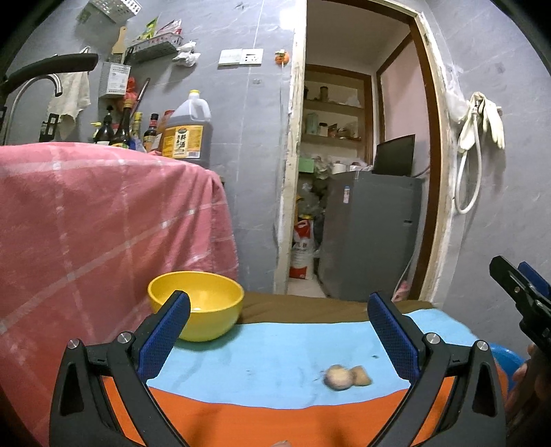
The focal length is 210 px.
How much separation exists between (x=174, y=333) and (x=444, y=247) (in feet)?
3.399

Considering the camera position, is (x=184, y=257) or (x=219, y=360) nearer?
(x=219, y=360)

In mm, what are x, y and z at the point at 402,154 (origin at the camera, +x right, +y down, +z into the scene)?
(826, -509, 1144)

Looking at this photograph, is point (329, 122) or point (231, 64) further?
point (329, 122)

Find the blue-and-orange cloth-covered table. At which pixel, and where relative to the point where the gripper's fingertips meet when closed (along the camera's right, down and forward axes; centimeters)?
[276,347], offset (-0.1, 12.2, 12.4)

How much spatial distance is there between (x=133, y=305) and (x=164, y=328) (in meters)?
0.241

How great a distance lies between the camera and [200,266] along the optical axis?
17.74 inches

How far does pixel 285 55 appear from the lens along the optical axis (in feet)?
1.966

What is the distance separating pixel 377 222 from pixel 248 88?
37.33 inches

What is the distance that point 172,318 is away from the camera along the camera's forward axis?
85 millimetres

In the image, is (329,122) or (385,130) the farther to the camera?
(329,122)

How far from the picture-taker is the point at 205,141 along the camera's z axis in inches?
20.08

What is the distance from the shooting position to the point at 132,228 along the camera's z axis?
234 millimetres

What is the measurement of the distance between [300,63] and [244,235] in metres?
0.708

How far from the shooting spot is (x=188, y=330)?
0.724 ft

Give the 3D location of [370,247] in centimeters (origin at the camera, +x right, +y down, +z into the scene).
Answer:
(53.7, 8.8, 113.3)

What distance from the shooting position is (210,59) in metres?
0.611

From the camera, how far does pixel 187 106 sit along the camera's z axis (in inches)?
18.82
